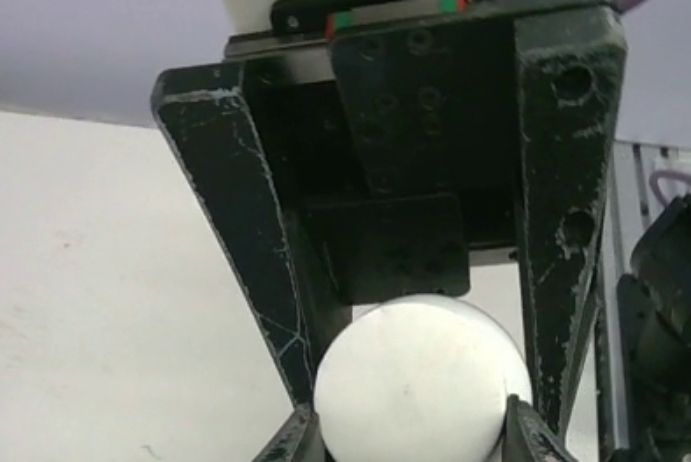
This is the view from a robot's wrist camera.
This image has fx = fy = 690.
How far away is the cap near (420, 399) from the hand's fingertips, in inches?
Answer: 0.6 in
